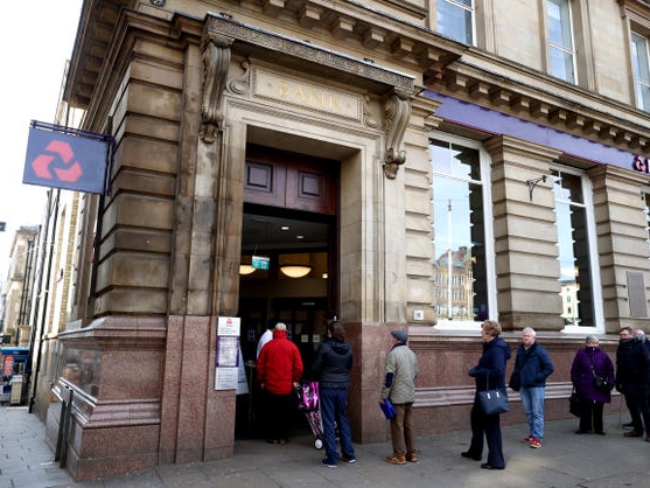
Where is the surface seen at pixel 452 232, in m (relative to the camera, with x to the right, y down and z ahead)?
(2.86, -0.25, 11.23)

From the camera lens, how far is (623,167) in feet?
44.5

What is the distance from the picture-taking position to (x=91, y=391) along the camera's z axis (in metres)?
7.01

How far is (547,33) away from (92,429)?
13744mm

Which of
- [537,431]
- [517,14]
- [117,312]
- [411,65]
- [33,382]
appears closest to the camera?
[117,312]

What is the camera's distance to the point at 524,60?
12.7 metres

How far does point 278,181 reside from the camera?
364 inches

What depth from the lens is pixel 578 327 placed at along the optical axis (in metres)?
12.3

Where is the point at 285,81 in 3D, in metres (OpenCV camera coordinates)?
(-0.69, -2.82, 8.68)

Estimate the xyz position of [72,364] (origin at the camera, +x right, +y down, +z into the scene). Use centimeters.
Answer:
(-441, 211, 880)

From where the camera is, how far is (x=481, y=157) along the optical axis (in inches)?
469

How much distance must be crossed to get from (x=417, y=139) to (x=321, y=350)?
510 cm

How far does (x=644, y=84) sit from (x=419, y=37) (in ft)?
34.3

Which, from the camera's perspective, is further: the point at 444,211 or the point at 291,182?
the point at 444,211

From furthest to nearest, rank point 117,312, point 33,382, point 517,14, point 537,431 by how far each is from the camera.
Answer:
1. point 33,382
2. point 517,14
3. point 537,431
4. point 117,312

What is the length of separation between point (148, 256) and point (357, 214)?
3781 mm

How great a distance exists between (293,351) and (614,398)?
333 inches

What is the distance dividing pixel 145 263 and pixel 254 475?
10.7 ft

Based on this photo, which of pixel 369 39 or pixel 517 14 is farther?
pixel 517 14

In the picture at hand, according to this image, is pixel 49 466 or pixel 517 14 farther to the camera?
pixel 517 14

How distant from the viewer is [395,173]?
943 cm

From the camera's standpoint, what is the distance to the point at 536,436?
8284mm

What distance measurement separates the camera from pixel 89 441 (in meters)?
6.26
